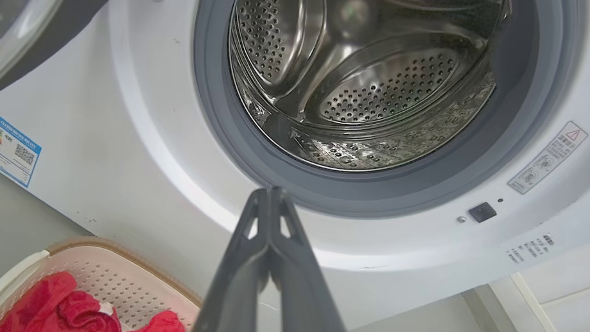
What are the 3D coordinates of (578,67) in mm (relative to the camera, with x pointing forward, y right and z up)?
(273, 238, 83)

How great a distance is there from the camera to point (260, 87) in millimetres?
723

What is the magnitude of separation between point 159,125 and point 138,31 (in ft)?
0.338

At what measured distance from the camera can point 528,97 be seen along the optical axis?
0.958 feet

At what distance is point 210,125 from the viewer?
35.9cm

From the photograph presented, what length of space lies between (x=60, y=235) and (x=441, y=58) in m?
0.752

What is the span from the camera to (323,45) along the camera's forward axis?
656 mm

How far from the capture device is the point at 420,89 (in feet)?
2.263

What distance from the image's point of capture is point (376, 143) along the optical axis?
0.711 metres

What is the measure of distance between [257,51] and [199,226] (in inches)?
16.72

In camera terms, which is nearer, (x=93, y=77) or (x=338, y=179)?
(x=93, y=77)

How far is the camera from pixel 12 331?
0.317 metres

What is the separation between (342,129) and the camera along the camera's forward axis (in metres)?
0.747

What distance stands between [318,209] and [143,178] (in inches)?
8.88

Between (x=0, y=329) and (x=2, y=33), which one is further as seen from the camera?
(x=0, y=329)

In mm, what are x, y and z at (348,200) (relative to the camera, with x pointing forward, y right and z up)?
(389, 65, -43)

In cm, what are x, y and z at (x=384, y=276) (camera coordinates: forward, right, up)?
(42.2, 11.9, -14.7)

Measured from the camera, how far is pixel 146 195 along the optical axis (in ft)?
1.334

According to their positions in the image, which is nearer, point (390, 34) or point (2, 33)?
point (2, 33)

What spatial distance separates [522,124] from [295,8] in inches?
18.56

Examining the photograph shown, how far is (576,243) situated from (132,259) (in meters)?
0.520

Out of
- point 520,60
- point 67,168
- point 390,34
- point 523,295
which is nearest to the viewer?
point 520,60

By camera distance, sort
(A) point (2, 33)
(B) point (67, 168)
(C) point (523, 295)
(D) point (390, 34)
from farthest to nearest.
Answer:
1. (C) point (523, 295)
2. (D) point (390, 34)
3. (B) point (67, 168)
4. (A) point (2, 33)
